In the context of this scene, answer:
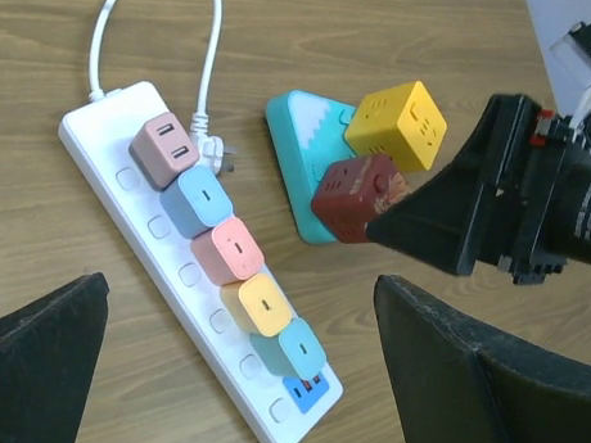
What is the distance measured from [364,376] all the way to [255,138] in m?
0.24

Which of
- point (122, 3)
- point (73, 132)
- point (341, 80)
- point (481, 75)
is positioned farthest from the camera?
point (481, 75)

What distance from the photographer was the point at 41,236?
344 millimetres

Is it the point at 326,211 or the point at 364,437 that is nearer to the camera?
the point at 326,211

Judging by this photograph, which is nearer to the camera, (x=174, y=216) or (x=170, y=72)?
(x=174, y=216)

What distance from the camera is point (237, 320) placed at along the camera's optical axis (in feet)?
1.21

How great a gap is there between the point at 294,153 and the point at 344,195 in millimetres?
66

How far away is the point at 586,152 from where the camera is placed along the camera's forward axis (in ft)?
0.97

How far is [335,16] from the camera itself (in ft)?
1.81

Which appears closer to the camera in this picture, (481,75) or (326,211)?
(326,211)

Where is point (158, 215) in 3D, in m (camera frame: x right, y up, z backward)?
(-0.101, 0.005, -0.363)

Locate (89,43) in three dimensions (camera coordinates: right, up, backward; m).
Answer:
(-0.166, 0.144, -0.393)

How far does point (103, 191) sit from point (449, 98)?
44.3cm

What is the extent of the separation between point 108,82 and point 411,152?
25.8 centimetres

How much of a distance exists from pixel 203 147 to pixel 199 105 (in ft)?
0.11

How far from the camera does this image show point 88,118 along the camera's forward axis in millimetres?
350

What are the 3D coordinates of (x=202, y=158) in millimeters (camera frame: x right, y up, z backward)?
(-75, 50, -399)

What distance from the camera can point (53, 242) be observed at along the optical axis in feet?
1.14

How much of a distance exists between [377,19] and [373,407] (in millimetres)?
422

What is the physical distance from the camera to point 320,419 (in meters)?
0.43

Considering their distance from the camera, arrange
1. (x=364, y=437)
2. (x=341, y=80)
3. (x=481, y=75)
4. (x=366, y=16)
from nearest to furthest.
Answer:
(x=364, y=437), (x=341, y=80), (x=366, y=16), (x=481, y=75)

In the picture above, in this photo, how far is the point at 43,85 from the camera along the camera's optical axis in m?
0.37

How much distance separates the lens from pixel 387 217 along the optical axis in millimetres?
328
